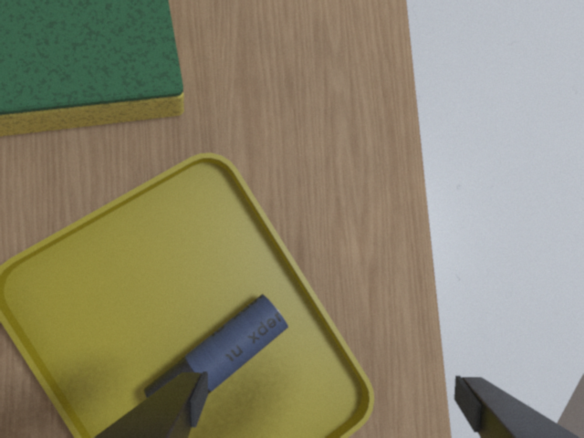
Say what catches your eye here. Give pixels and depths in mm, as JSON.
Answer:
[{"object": "sponge", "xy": [86, 64], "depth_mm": 216}, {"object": "tray", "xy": [168, 299], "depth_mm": 243}, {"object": "battery", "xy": [229, 345], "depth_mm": 227}]

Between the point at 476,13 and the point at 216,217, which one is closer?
the point at 216,217

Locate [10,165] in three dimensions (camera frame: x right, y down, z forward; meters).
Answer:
(-0.136, -0.026, 0.238)

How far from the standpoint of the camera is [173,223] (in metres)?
0.248

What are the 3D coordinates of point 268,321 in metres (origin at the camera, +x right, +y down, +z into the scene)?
(-0.011, 0.048, 0.231)

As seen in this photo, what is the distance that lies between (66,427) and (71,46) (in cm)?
17.4

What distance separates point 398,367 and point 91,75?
0.690 ft

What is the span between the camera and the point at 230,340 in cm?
22.7

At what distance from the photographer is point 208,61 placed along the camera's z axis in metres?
0.264

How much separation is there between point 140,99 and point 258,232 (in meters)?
0.086

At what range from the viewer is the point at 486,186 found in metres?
0.291

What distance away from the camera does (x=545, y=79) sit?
30.8 cm

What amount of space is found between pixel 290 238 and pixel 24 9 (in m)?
0.161

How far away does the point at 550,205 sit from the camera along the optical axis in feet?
0.980

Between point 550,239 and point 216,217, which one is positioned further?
point 550,239

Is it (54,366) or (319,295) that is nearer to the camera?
(54,366)

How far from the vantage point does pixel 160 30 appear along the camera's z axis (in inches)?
8.84

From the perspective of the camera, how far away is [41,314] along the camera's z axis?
231 millimetres
